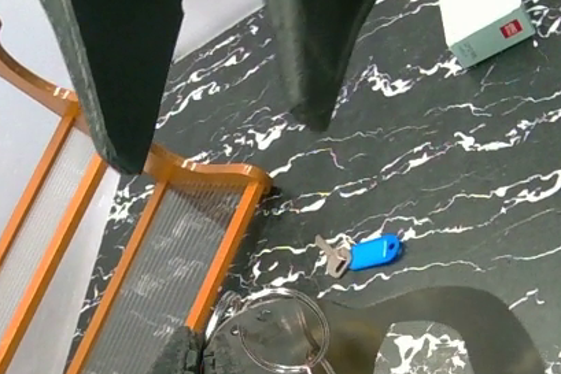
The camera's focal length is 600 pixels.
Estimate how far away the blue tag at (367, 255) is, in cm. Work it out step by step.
Real size ≈ 4.2 cm
Endpoints: (350, 261), (401, 244)
Size in pixels = √((401 − 350)² + (261 − 244)²) = 54 px
Depth = focal length × real size / size in pixels = 600 × 4.2 / 54 = 46.7 cm
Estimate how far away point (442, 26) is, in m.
0.51
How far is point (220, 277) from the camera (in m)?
0.55
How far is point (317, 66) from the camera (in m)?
0.12
